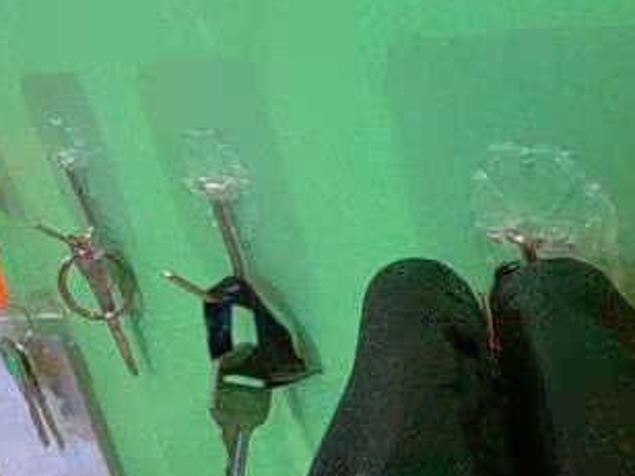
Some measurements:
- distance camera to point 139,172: 21.3 cm
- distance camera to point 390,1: 11.4 cm
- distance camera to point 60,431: 35.1 cm
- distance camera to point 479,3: 10.1 cm
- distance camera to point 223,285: 18.3 cm
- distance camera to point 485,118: 10.8 cm
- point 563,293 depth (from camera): 9.3 cm
